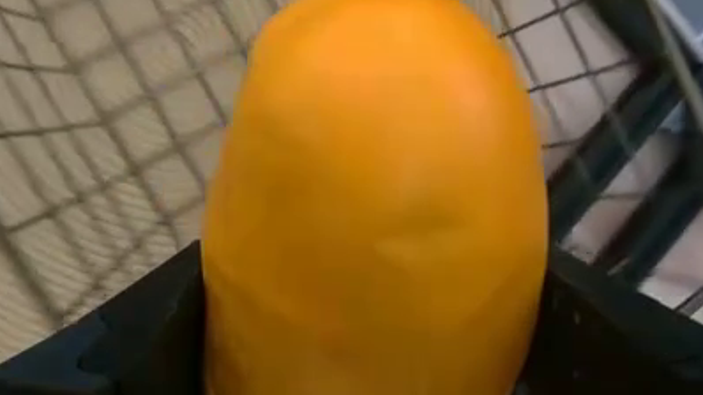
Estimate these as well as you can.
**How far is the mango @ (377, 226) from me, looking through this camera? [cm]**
approximately 7.6 centimetres

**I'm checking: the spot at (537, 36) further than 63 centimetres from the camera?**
no

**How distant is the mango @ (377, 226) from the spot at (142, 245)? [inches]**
approximately 9.0 inches

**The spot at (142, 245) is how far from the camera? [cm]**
approximately 27.8 centimetres

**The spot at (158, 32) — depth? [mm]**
approximately 273 millimetres

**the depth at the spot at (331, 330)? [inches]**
approximately 3.1 inches

